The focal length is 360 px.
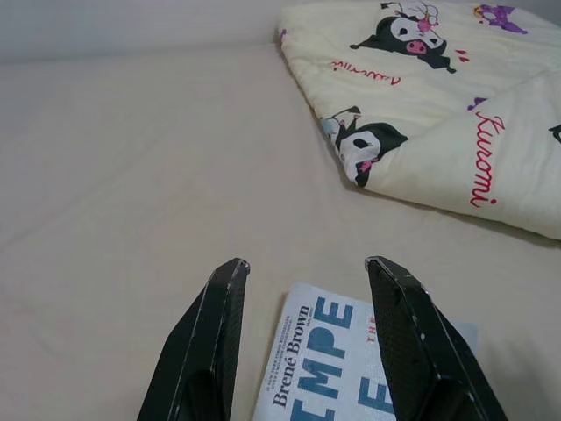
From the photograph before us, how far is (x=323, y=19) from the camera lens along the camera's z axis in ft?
2.548

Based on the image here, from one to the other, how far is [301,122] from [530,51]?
52.7 cm

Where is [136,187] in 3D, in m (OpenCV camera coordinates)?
(-0.210, -0.038, 0.520)

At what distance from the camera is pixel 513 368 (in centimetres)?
38.5

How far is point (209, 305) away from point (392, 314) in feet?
0.149

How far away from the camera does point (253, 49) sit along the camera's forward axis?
81.5cm

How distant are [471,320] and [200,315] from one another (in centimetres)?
43.0

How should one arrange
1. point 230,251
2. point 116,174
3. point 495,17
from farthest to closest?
point 495,17, point 116,174, point 230,251

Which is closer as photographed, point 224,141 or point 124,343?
point 124,343

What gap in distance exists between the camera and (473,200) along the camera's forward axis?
0.484m

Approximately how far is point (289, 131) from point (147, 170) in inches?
9.67

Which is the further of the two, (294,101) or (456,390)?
(294,101)

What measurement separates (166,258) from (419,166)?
36.1 centimetres

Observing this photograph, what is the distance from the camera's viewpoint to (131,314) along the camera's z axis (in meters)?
0.398

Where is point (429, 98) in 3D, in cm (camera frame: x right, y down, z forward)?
(26.0, -20.0, 62.3)

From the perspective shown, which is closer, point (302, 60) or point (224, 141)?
point (224, 141)

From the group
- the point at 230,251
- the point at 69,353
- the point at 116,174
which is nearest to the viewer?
the point at 69,353

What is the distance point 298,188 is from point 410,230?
6.75 inches

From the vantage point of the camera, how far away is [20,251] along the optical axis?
441 millimetres

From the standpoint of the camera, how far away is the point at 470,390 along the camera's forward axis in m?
0.064

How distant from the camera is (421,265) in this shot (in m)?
0.466

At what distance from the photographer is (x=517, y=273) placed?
47.0 cm

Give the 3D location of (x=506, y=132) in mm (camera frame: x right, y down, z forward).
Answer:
(317, -113, 501)
